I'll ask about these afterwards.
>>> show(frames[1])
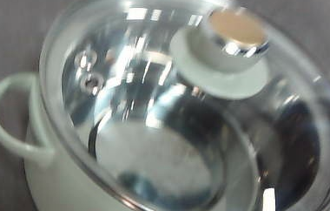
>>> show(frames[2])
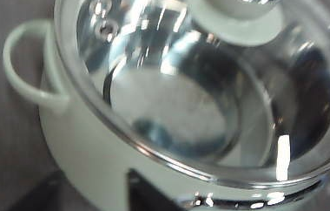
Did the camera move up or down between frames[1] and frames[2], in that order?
Down.
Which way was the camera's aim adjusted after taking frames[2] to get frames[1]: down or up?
Up.
